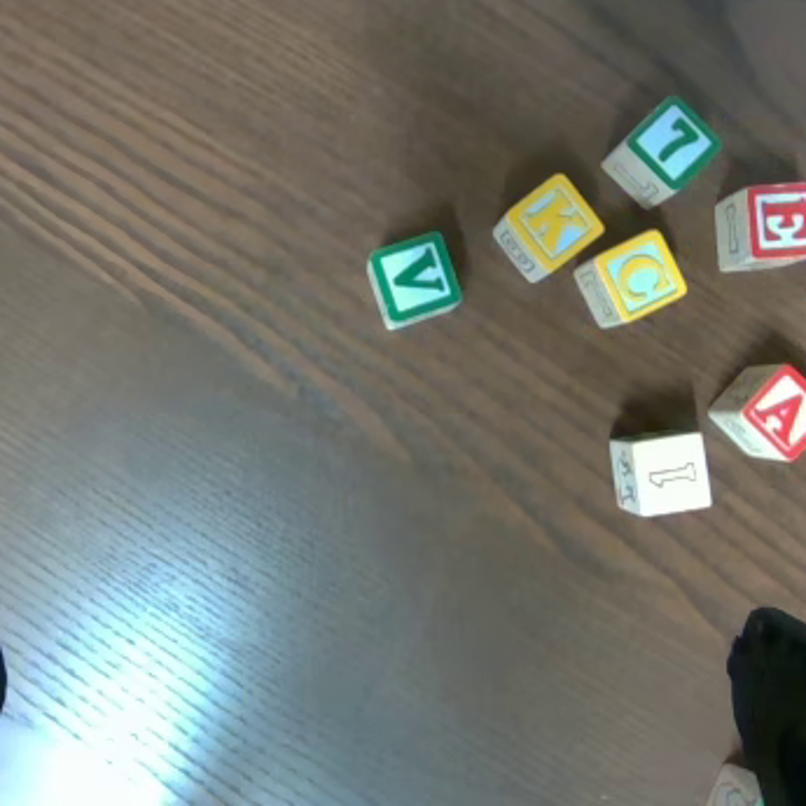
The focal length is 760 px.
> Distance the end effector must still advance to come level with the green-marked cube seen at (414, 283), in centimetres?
approximately 21.9 centimetres
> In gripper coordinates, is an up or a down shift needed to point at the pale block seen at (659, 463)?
down
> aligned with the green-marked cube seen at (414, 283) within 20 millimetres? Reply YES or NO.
NO
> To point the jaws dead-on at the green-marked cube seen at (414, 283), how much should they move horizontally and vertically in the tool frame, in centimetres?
right 2.2 centimetres, down 2.4 centimetres
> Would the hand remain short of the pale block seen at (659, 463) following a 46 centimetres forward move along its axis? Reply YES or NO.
NO
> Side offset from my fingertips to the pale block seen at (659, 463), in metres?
right 0.120 metres
